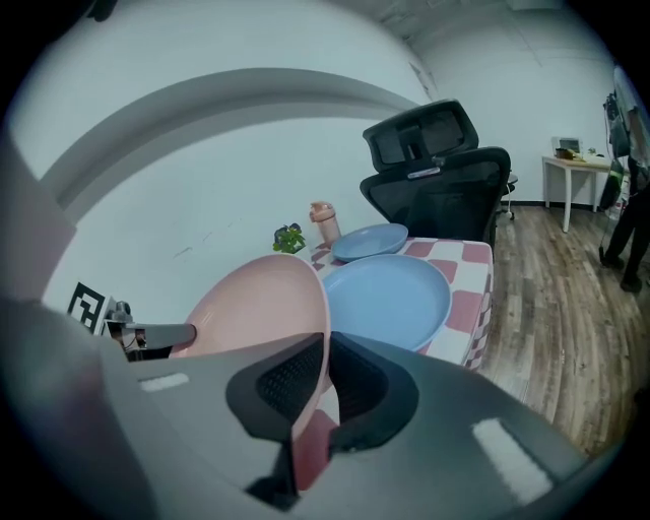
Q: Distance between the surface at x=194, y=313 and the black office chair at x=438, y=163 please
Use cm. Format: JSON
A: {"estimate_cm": 61.5}
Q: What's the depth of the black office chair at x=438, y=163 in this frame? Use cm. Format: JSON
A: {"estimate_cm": 31.9}
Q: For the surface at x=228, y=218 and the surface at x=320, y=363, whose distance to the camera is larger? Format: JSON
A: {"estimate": "surface at x=228, y=218"}
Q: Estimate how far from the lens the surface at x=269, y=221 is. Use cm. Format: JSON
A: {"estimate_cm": 56.6}
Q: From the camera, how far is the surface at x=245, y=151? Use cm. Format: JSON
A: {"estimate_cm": 47.5}
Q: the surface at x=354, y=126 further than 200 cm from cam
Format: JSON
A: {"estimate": false}
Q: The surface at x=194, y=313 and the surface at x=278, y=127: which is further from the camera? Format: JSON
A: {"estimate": "surface at x=278, y=127"}
